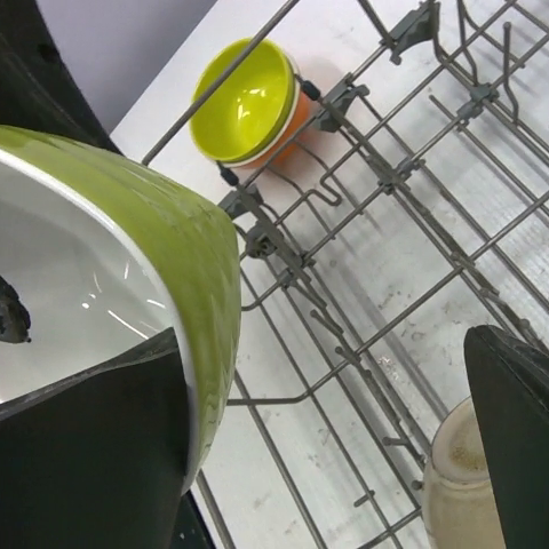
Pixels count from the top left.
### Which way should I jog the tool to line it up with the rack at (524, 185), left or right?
Right, as far as I can tell.

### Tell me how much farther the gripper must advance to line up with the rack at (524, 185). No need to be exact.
18 centimetres more.

